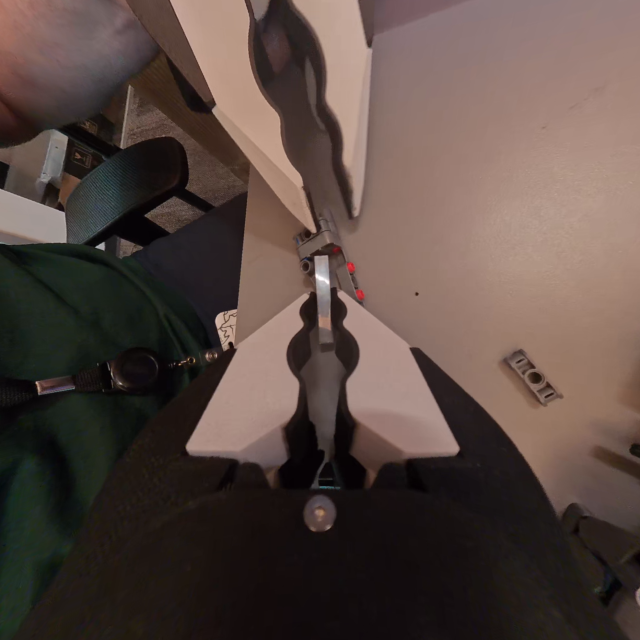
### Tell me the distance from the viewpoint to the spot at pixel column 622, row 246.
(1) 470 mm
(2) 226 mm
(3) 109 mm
(3) 109 mm

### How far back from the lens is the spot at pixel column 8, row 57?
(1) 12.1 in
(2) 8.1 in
(2) 8.1 in

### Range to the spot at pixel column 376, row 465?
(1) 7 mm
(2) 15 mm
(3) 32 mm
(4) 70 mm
(4) 70 mm

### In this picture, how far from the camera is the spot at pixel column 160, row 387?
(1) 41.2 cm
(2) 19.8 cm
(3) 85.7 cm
(2) 19.8 cm

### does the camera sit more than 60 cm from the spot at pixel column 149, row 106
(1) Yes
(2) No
(1) Yes

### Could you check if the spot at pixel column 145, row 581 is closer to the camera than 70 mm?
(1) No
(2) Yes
(2) Yes

